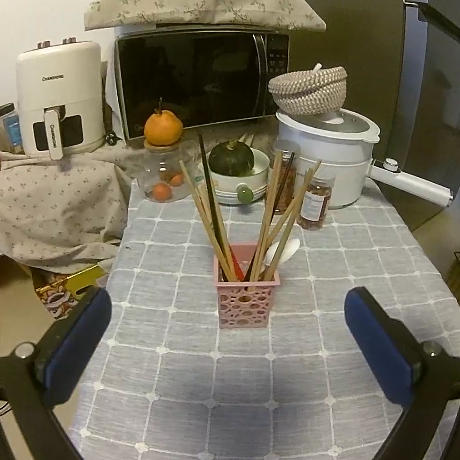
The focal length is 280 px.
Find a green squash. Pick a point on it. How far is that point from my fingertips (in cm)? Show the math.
Where the fingertips would meet: at (226, 284), depth ≈ 13.1 cm
Green squash: at (232, 158), depth ≈ 58.2 cm
Forward = object depth − fingertip depth = 58.2 − 13.1 = 45.1 cm
Right of the fingertips ≈ 1.3 cm
Down from the fingertips ≈ -14.7 cm
Distance = √(forward² + right² + down²) = √(45.1² + 1.3² + (-14.7)²) = 47.5 cm
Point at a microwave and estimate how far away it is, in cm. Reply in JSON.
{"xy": [207, 74], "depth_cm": 60.6}
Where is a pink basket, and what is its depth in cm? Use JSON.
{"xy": [245, 303], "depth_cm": 33.3}
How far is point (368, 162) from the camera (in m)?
0.54
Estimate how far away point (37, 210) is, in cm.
57.0
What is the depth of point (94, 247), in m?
0.69
